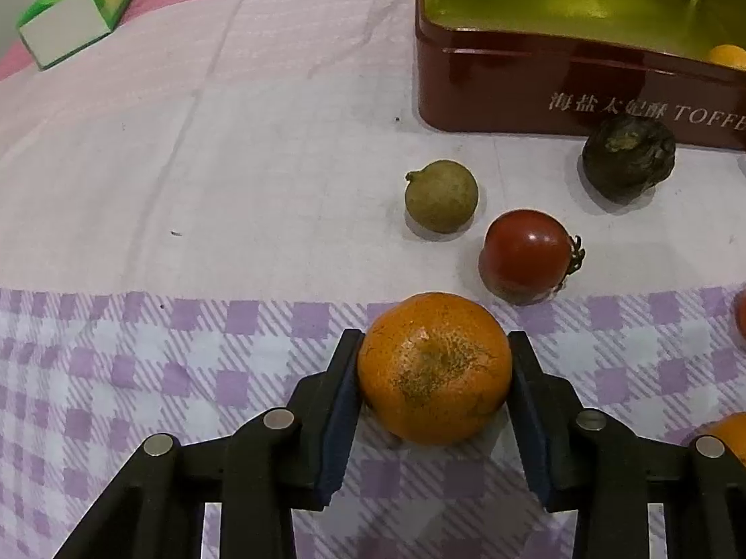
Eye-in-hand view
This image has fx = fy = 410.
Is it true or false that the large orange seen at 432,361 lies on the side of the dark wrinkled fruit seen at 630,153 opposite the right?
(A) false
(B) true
B
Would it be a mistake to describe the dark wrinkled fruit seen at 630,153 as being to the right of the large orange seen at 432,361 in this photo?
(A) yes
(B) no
B
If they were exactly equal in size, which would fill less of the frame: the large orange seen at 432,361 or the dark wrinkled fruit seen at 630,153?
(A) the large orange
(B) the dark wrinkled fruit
B
